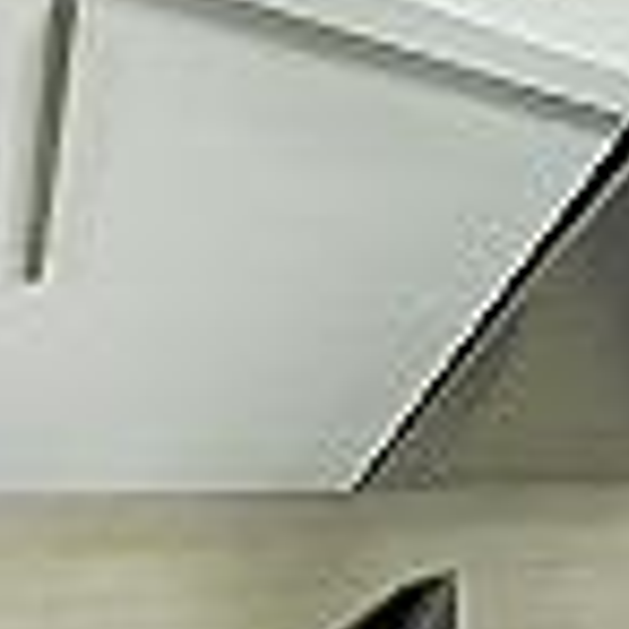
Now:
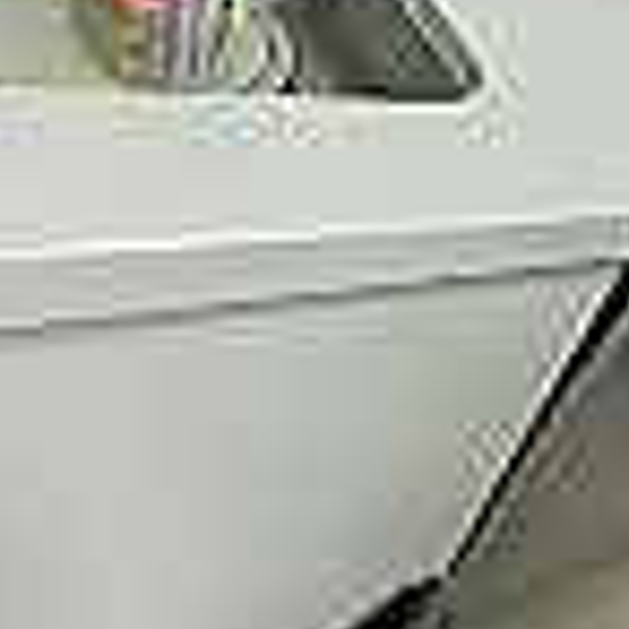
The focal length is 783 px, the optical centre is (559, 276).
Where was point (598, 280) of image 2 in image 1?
[601, 136]
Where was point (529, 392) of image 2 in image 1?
[527, 235]
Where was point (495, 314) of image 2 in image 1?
[515, 141]
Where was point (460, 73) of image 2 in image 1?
out of view
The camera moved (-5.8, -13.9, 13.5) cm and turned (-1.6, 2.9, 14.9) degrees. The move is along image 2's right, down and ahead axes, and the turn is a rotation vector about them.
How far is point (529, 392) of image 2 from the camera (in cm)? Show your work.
Match in image 1: (527, 235)
Lens distortion: small
With the camera's turn undone = (527, 235) rotated by (1.6, -2.9, -14.9) degrees = (475, 228)
Disparity in y = 228 − 392 = -164 px
Pixels from centre = 228 − 276 = -48 px
Depth = (focal length × move down − pixels from centre × move ahead) ÷ disparity = (783 × (-13.9) − (-48) × 13.5) ÷ (-164) = (-10883.7 − (-648)) ÷ (-164) = -10235.7 ÷ (-164) = 62.4 cm
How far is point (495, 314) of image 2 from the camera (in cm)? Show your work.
Match in image 1: (515, 141)
Lens distortion: small
With the camera's turn undone = (515, 141) rotated by (1.6, -2.9, -14.9) degrees = (439, 139)
Disparity in y = 139 − 314 = -175 px
Pixels from centre = 139 − 276 = -137 px
Depth = (focal length × move down − pixels from centre × move ahead) ÷ disparity = (783 × (-13.9) − (-137) × 13.5) ÷ (-175) = (-10883.7 − (-1849.5)) ÷ (-175) = -9034.2 ÷ (-175) = 51.6 cm
